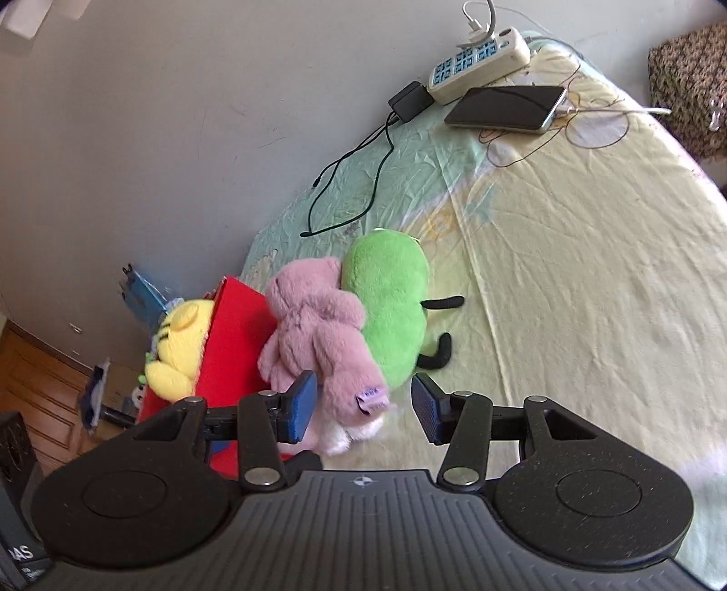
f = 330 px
When the spot at (582,436) and the spot at (180,363) are compared by distance to the camera, the closer is the spot at (582,436).
The 3D distance between the spot at (613,205) and the spot at (582,436) comes to two hundred five millimetres.
The distance from the spot at (180,363) to the spot at (103,421) is one thousand two hundred twenty-four millimetres.
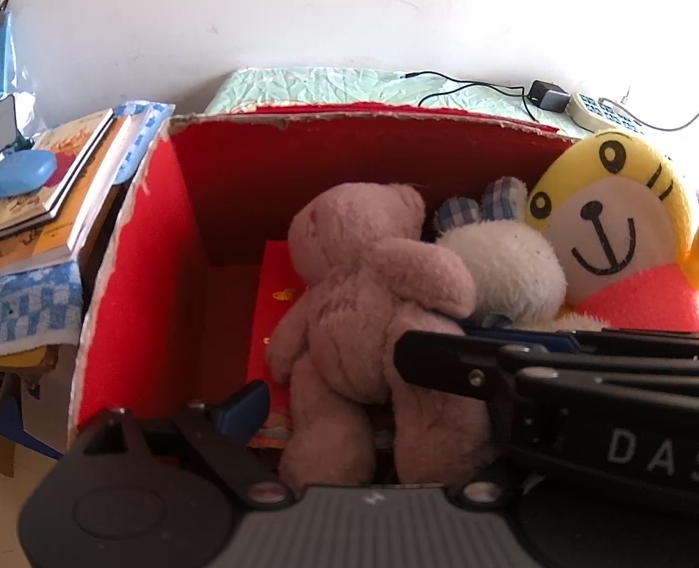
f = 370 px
When the spot at (329,388) and the spot at (334,66) are compared by distance to the camera, the closer is the spot at (329,388).
The 3D distance between the spot at (329,388) and the spot at (310,423) comes to sixteen millimetres.
The distance from the spot at (312,340) to the spot at (627,29) is seven hundred forty-nine millimetres.
